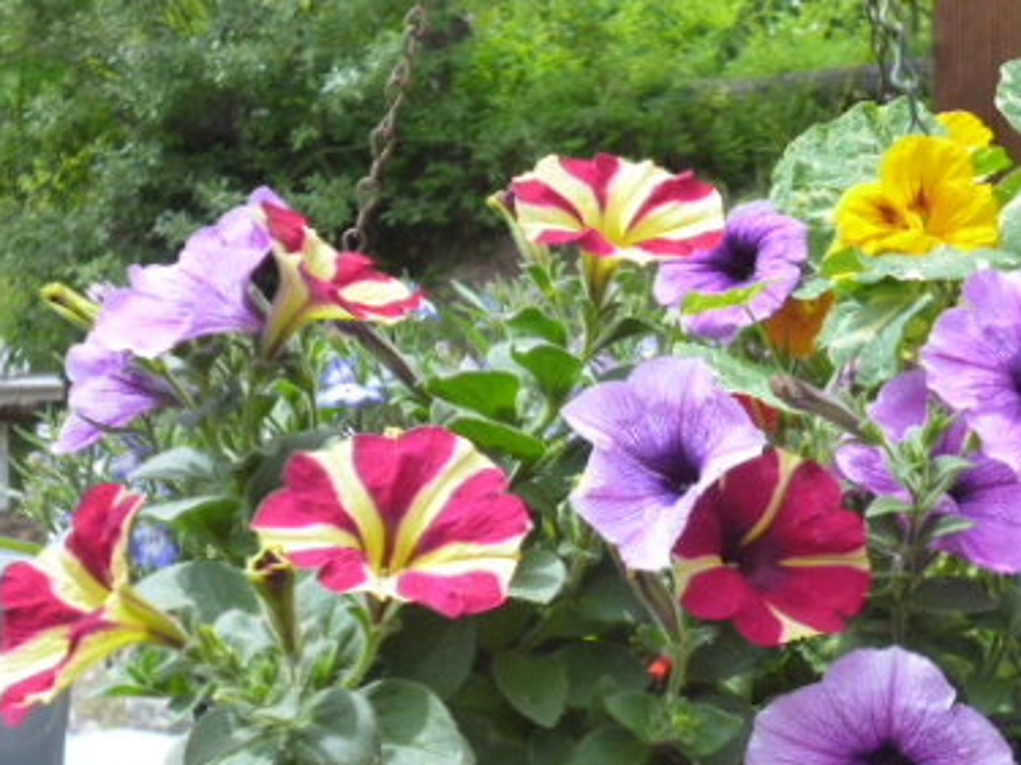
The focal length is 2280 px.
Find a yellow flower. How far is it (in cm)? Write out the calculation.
Location: (918, 202)
Edge pixels: (834, 219), (989, 189)
Apparent span = √((989 - 834)² + (219 - 189)²) = 158 px
Real span ≈ 4.6 cm
Distance = focal length × real span / apparent span = 2280 × 4.6 / 158 = 66.4 cm
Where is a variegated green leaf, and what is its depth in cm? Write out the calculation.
Location: (837, 161)
Edge pixels: (782, 210), (905, 102)
Apparent span = √((905 - 782)² + (210 - 102)²) = 164 px
Real span ≈ 5.3 cm
Distance = focal length × real span / apparent span = 2280 × 5.3 / 164 = 73.7 cm
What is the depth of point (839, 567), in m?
0.587
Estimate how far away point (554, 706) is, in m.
0.595
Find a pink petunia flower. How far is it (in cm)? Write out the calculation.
Location: (401, 521)
Edge pixels: (265, 499), (521, 540)
Apparent span = √((521 - 265)² + (540 - 499)²) = 259 px
Real span ≈ 6.4 cm
Distance = focal length × real span / apparent span = 2280 × 6.4 / 259 = 56.3 cm
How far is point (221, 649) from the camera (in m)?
0.582
